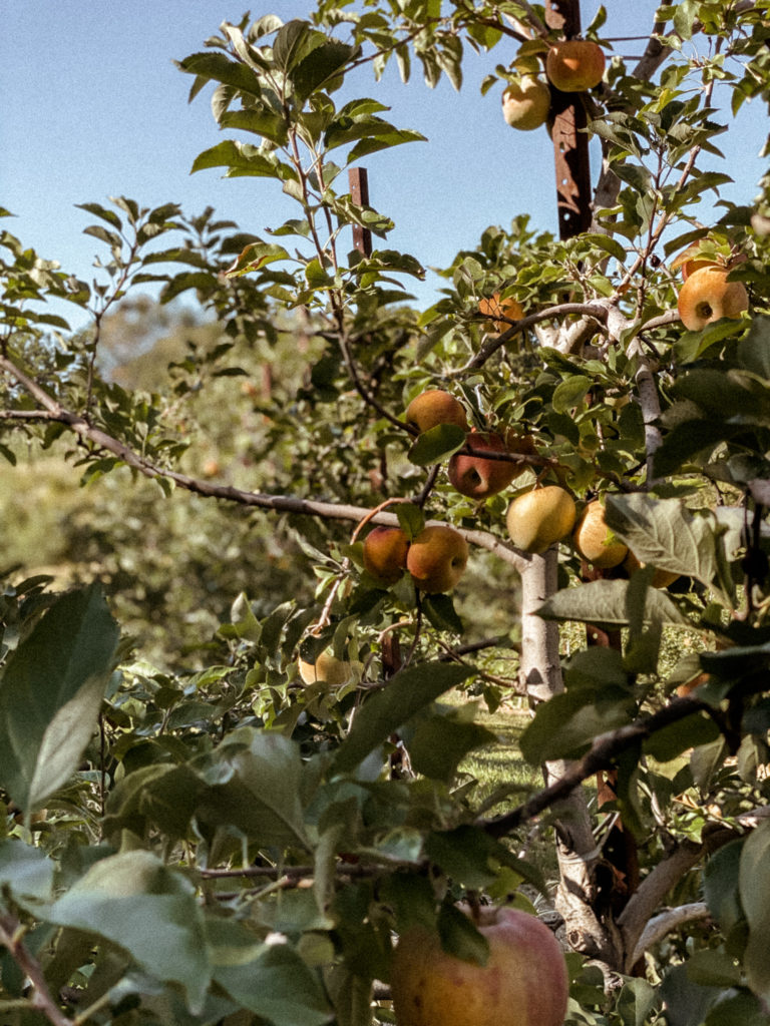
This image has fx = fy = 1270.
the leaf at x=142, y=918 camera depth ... 63 cm
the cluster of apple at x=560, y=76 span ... 15 cm
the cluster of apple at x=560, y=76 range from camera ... 161 cm
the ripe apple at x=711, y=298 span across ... 6 cm
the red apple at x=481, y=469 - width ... 7 cm
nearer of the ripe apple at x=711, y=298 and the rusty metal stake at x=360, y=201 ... The ripe apple
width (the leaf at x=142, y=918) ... 5 cm
